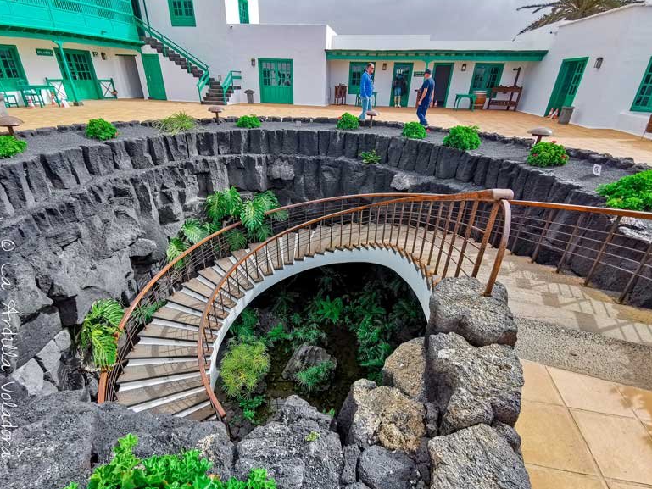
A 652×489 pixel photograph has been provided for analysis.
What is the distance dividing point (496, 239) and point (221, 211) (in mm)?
7150

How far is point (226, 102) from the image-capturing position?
50.9 ft

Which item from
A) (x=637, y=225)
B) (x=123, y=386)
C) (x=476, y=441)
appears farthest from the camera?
(x=123, y=386)

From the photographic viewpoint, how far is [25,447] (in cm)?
212

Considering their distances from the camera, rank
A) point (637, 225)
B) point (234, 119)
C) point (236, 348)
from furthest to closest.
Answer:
point (234, 119), point (236, 348), point (637, 225)

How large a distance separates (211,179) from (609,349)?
9646 millimetres

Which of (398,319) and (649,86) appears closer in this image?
(398,319)

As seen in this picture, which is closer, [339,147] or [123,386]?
[123,386]

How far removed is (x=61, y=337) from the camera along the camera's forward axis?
5.86m

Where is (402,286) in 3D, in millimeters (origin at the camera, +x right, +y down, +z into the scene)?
(1870, 1043, 7931)

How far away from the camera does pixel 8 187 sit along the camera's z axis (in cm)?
567

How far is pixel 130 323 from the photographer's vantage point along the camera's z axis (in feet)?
23.8

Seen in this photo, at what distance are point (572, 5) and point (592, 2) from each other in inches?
36.4

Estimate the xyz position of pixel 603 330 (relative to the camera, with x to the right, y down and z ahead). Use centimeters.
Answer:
(289, 89, 339)

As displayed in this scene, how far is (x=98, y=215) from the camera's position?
693 centimetres

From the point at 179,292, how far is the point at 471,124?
11.9 meters

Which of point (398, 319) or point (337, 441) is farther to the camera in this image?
point (398, 319)

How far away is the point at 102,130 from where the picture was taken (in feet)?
26.8

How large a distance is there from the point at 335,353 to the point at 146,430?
19.0 feet

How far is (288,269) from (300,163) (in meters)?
4.10

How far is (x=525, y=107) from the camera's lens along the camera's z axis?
52.8ft

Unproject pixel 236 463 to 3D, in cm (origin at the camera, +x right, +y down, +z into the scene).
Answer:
(-65, 159, 231)

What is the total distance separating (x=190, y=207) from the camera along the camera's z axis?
945 centimetres
